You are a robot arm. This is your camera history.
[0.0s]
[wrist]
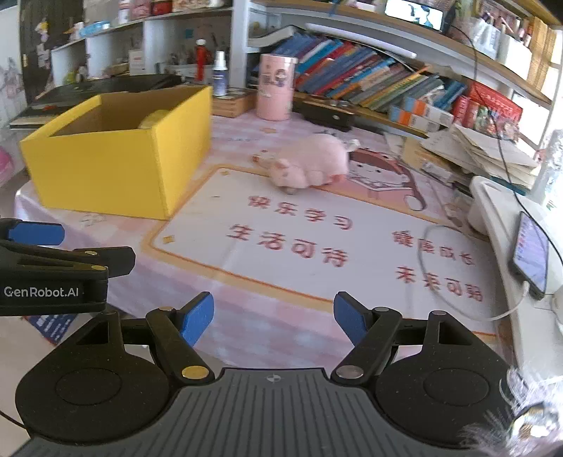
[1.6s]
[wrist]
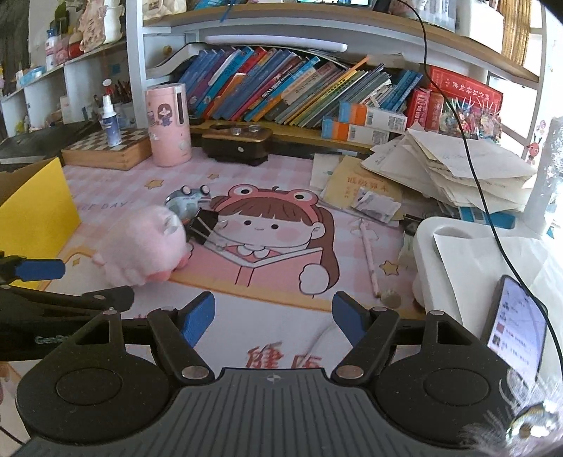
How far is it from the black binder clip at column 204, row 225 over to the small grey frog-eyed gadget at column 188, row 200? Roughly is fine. 37 mm
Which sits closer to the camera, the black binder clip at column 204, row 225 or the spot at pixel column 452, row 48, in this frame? the black binder clip at column 204, row 225
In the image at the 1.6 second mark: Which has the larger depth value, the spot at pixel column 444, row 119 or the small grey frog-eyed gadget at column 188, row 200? the spot at pixel column 444, row 119
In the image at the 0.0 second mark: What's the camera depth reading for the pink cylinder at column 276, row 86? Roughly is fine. 544 mm
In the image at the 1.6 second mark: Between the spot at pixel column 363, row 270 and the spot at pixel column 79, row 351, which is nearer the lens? the spot at pixel column 79, row 351
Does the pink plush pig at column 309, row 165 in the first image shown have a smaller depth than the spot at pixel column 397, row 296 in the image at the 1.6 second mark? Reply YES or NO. NO
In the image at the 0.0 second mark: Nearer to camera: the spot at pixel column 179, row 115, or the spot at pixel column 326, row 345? the spot at pixel column 326, row 345
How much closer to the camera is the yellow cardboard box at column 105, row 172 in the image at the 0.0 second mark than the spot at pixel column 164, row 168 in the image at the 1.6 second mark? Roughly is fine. 234 mm
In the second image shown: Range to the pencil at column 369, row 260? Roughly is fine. 304 mm
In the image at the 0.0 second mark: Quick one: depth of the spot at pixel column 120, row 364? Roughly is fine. 53 mm
